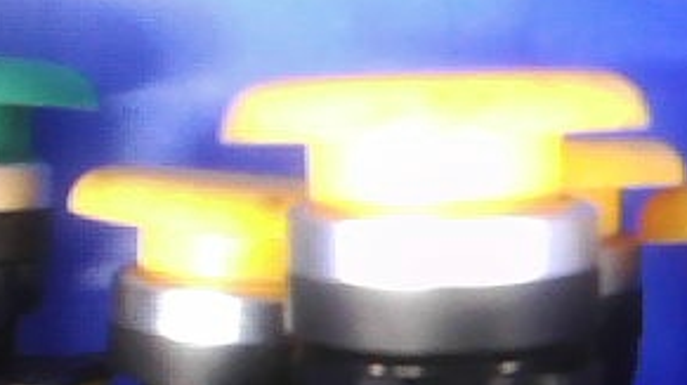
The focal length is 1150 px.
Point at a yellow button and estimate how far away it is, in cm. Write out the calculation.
Position in the image: (211, 227)
Edge pixels: (173, 282), (189, 170)
Size in pixels = √((189 − 173)² + (282 − 170)²) = 113 px
Physical size ≈ 1.3 cm
Depth = focal length × physical size / size in pixels = 1150 × 1.3 / 113 = 13.2 cm
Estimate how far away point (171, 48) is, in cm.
16.0
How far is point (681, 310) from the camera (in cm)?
15.3
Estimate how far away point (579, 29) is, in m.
0.156
